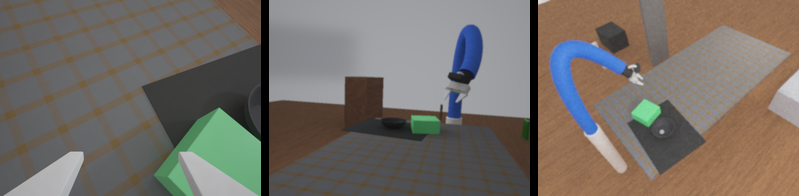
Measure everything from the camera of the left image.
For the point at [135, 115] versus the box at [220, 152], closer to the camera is the box at [220, 152].
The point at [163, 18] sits 0.362 m from the camera.
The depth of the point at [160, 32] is 0.342 m.
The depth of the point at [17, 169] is 0.203 m.
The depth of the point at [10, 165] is 0.205 m.
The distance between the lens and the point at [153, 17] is 0.359 m.
